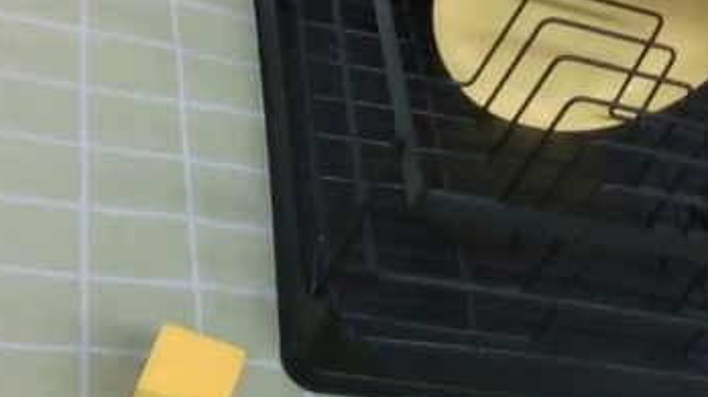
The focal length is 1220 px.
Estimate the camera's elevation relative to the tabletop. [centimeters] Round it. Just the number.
43
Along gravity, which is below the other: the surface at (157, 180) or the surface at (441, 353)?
surface at (157, 180)
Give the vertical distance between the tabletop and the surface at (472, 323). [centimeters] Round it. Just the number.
3
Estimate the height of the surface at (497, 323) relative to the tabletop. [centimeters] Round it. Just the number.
3
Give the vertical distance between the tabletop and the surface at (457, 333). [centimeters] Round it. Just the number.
3
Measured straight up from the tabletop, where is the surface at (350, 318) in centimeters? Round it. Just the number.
4
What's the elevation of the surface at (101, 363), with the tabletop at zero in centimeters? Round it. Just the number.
0
